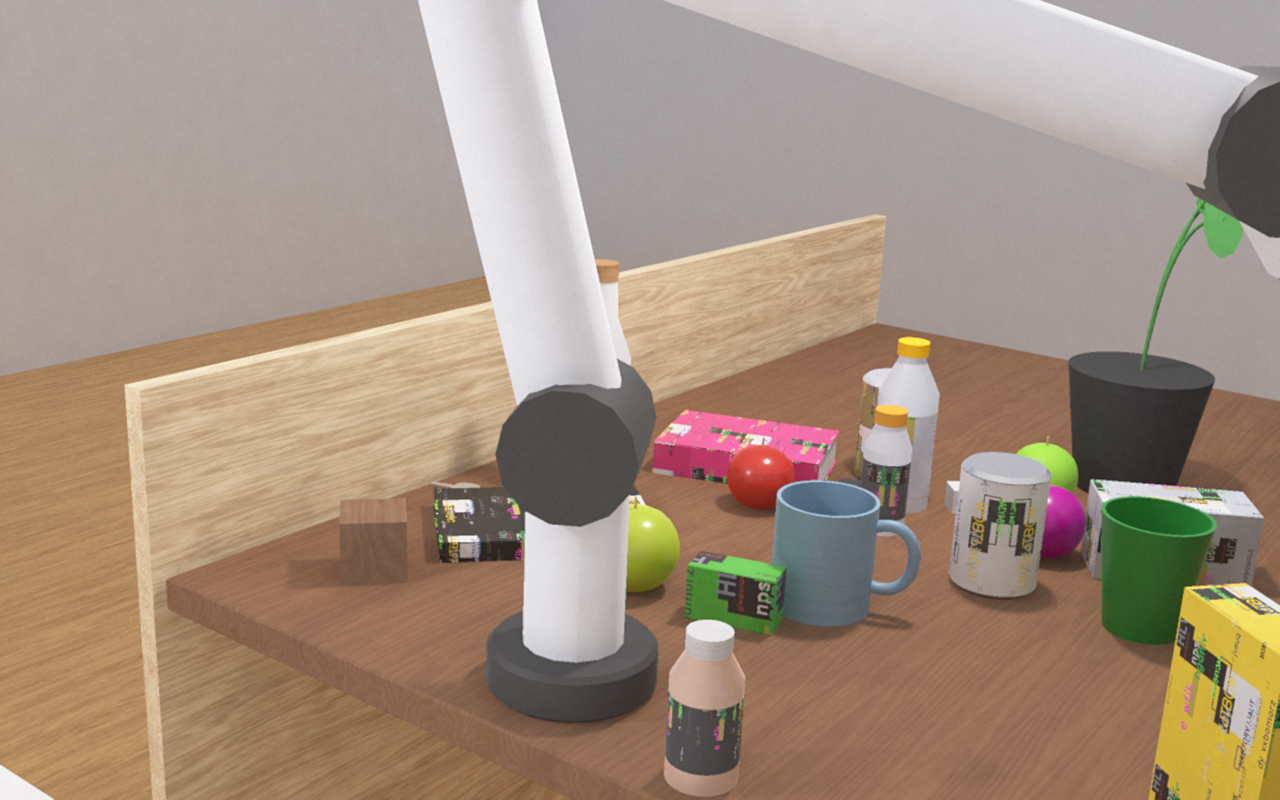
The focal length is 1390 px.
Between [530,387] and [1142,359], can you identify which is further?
[1142,359]

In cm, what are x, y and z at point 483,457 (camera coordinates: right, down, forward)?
(-16.4, 6.0, 145.3)

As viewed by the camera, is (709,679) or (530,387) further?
(530,387)

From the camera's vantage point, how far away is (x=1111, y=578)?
3.640 ft

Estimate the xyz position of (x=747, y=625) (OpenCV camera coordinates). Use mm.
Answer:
(85, 179, 1098)

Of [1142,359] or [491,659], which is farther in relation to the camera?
[1142,359]

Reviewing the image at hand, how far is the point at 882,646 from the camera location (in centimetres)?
108.3

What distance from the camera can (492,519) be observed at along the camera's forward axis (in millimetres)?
1251

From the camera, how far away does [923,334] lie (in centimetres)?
207.9

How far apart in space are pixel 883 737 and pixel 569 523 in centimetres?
26.4

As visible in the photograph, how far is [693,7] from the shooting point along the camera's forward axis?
0.850 m

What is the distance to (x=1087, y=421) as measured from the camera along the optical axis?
141.3 cm

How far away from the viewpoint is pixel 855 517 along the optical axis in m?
1.090

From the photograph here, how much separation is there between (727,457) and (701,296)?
0.370 metres

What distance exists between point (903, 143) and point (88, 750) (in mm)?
3365

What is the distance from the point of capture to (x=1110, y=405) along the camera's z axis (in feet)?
4.540

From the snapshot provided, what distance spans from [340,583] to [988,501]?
21.35 inches
